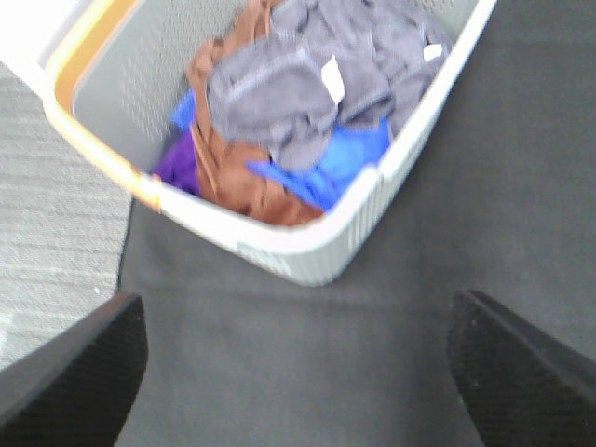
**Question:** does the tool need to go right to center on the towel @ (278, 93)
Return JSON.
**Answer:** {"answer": false}

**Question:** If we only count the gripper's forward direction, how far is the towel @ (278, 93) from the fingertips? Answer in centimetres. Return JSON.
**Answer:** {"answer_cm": 30.9}

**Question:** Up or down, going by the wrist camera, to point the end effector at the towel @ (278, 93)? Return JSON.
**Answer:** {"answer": "up"}

